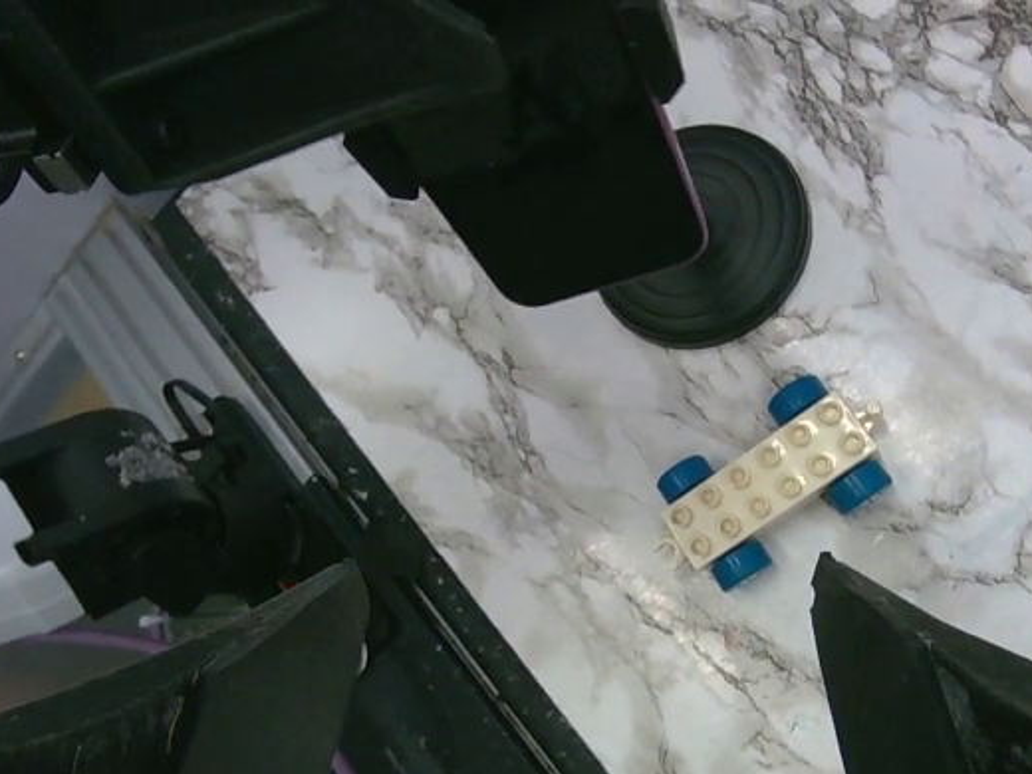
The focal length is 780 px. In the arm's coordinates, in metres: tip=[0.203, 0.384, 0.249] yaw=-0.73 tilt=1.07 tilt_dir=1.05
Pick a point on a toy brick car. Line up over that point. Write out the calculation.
Toy brick car: at (822, 451)
Spot straight below the gripper: (778, 597)
Gap right in the picture: about 0.025 m
Gap up in the picture: about 0.062 m
Picture right, in the arm's axes = (cos(yaw), sin(yaw)) = (cos(-0.73), sin(-0.73)) = (0.745, -0.667)
Picture up, in the arm's axes = (-sin(yaw), cos(yaw)) = (0.667, 0.745)
Move = gap right * picture right + gap up * picture up = 0.025 * (0.745, -0.667) + 0.062 * (0.667, 0.745) = (0.060, 0.030) m
Target = tip + move = (0.203, 0.384) + (0.060, 0.030) = (0.263, 0.414) m
Length of the move = sqrt(0.060^2 + 0.030^2) = 0.067 m
Lined up already (within 0.02 m)? 0.067 >= 0.02, so no
